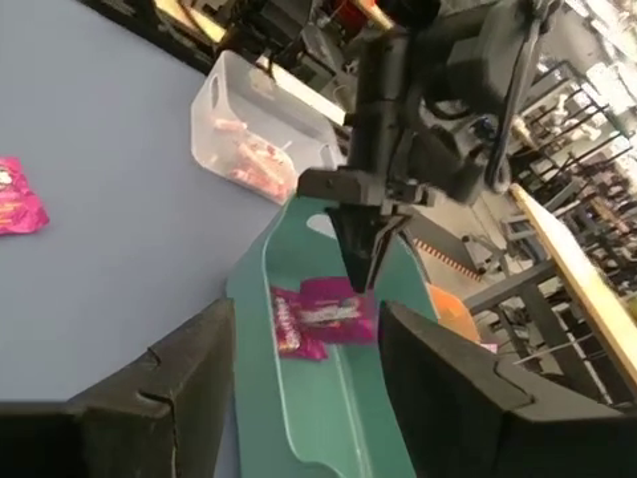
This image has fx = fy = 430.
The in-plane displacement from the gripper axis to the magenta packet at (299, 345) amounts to 0.6 inches to the right and 7.6 inches down.
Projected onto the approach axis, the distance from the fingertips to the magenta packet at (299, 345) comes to 10.6 inches.
